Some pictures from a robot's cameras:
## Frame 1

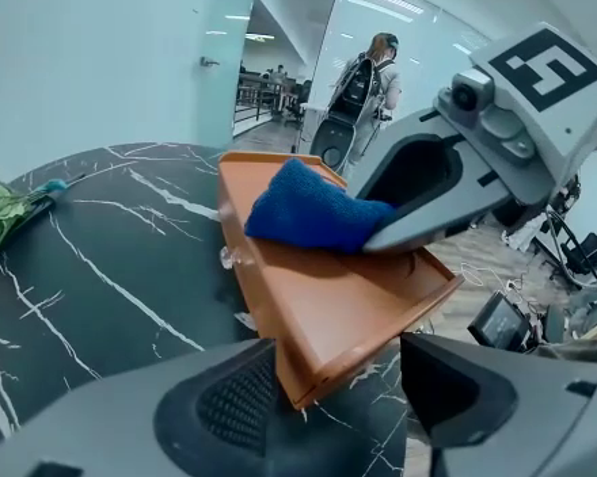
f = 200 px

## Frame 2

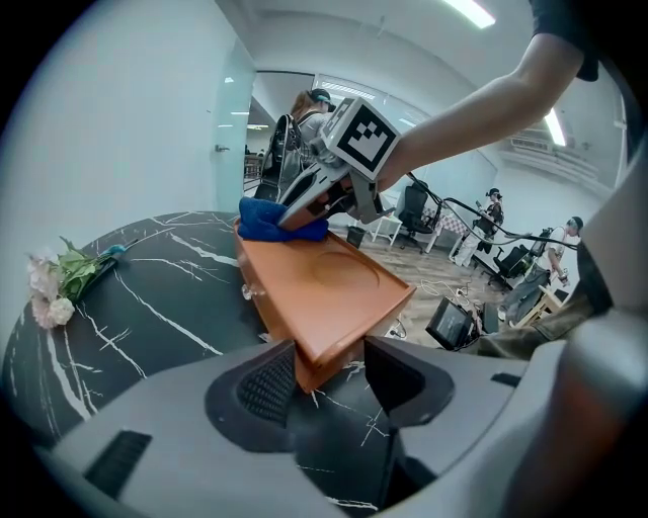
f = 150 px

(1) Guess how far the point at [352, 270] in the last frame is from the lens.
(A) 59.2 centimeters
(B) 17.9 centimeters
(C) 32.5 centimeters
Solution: B
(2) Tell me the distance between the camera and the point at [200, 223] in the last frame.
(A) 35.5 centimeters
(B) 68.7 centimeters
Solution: A
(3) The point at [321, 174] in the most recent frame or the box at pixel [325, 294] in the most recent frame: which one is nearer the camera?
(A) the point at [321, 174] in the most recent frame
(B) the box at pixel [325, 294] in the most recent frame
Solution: B
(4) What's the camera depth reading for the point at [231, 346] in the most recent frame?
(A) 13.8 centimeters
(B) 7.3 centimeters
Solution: A
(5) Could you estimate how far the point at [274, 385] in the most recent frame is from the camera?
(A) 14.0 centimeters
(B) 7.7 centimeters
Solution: B
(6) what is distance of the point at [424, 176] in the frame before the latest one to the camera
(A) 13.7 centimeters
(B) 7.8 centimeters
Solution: A
